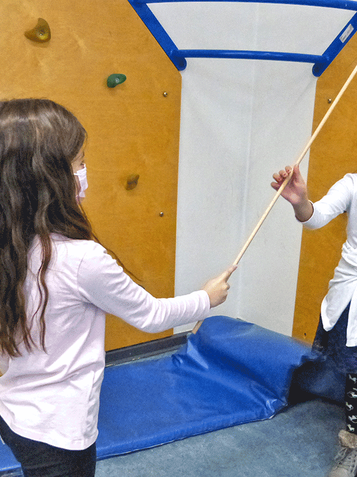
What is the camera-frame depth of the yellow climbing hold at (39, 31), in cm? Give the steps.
Edge pixels: (46, 20), (28, 38)
Actual size across the line of sight ~ 9.5 cm
Size in the image = sqrt((46 - 28)**2 + (38 - 20)**2) = 25 px
Focal length ~ 530 px
Depth = focal length * actual size / size in the image = 530 * 9.5 / 25 = 201.4 cm
